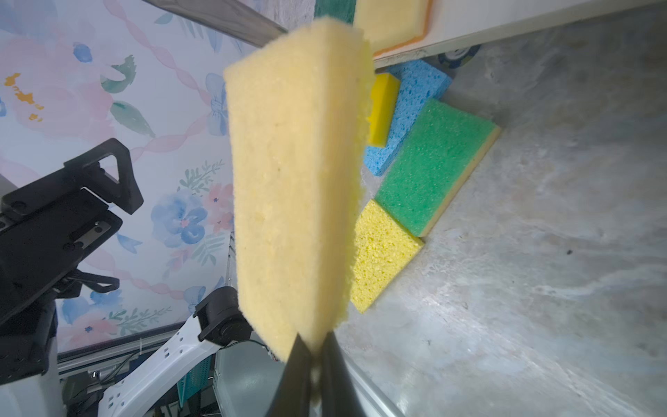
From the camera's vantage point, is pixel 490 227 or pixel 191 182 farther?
pixel 191 182

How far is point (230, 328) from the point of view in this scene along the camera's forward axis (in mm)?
405

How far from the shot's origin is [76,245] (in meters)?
0.211

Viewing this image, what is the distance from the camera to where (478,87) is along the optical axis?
21.9 centimetres

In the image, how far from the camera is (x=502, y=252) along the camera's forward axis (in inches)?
8.04

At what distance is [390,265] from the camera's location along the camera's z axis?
0.895 ft

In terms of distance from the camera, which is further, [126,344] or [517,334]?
[126,344]

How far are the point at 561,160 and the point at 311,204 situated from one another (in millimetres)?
220

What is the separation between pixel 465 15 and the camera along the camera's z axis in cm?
16.8

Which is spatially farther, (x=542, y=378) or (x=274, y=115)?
(x=542, y=378)

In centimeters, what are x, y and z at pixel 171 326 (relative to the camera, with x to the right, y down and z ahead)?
(-43.4, 33.2, 70.5)

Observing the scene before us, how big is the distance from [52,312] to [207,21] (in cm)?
35.9

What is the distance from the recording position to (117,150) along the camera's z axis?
0.654 ft

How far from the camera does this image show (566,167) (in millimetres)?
175

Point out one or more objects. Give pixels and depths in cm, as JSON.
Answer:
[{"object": "pale yellow sponge", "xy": [292, 180], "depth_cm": 7.4}]

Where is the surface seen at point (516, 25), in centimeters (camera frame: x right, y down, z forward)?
(12.9, -11.0, 15.0)

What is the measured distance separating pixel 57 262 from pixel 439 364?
369mm

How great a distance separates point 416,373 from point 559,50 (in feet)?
1.013
